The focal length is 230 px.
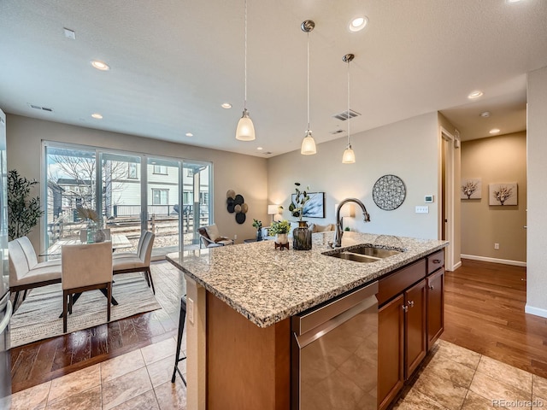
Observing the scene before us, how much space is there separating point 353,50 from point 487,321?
3255mm

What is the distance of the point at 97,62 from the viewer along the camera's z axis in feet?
8.18

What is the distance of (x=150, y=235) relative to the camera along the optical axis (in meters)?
3.44

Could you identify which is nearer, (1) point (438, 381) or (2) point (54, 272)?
(1) point (438, 381)

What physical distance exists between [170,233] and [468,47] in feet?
20.4

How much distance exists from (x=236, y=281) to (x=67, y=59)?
3097mm

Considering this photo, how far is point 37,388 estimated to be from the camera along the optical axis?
1.66 metres

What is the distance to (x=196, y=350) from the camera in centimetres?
125

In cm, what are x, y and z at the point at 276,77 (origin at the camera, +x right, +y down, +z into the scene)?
(4, -157, 280)

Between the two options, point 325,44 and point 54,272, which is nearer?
point 325,44

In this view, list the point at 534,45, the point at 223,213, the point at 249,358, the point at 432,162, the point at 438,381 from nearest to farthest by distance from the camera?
the point at 249,358
the point at 438,381
the point at 534,45
the point at 432,162
the point at 223,213

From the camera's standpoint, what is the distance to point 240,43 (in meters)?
2.19

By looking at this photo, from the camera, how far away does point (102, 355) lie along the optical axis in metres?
2.02

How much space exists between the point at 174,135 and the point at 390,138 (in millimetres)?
4575

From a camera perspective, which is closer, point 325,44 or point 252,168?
point 325,44

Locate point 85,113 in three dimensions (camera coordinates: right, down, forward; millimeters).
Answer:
(-3234, -1577, 3916)

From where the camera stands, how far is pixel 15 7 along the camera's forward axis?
5.86 feet

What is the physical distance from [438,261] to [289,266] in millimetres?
1472

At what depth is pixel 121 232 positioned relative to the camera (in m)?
5.10

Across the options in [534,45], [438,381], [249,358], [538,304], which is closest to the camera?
[249,358]

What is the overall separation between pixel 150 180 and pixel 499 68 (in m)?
6.30

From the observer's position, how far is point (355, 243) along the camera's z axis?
2045 millimetres

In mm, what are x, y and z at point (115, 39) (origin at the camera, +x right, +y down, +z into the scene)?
(-1477, -1549, 2137)
